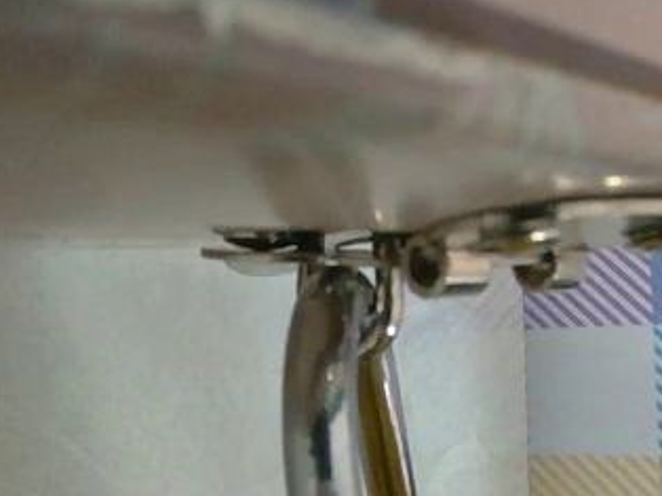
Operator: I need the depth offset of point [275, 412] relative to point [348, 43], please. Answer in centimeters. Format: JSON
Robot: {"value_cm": 19.7}
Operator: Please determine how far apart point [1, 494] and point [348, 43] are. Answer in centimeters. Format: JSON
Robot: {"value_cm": 13.6}
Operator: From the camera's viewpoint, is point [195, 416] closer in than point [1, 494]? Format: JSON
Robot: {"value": false}
